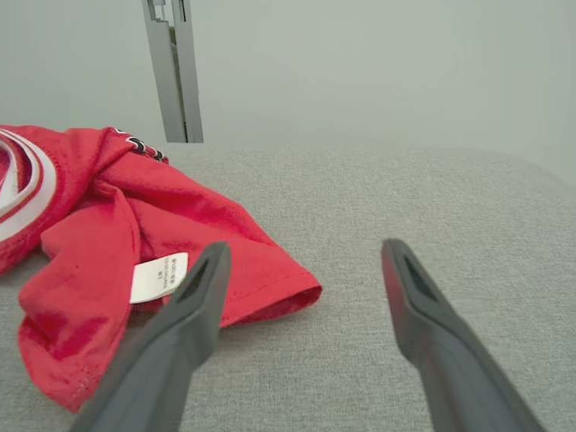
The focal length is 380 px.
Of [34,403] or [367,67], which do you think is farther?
[367,67]

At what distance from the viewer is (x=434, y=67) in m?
0.70

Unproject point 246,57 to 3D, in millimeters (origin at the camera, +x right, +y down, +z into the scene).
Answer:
(-75, -288, 694)

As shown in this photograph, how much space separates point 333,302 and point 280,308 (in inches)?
1.56

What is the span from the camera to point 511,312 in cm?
24.5

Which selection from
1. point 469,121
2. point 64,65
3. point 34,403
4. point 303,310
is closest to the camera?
point 34,403

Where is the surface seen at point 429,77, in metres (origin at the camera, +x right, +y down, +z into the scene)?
(0.269, -0.261, 0.715)

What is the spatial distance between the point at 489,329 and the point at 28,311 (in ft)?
0.85

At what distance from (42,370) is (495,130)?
84.4 cm

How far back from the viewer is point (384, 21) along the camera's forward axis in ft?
2.17

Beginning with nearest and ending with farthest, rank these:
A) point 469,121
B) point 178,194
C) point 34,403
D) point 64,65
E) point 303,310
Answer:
point 34,403
point 303,310
point 178,194
point 64,65
point 469,121

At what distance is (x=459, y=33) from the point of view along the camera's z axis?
2.206 ft

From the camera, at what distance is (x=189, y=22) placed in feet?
2.17

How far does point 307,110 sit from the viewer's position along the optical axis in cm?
74.6

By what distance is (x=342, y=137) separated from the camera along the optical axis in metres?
0.78

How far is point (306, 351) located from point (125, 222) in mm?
142

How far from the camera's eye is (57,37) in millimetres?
666

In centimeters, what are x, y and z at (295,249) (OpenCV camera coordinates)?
(0.6, 2.5, 28.3)

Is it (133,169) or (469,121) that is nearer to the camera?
(133,169)

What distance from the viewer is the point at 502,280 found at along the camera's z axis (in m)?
0.27

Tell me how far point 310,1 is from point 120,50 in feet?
1.13

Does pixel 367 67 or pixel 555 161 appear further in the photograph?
pixel 555 161

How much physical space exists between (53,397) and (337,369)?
13.8cm
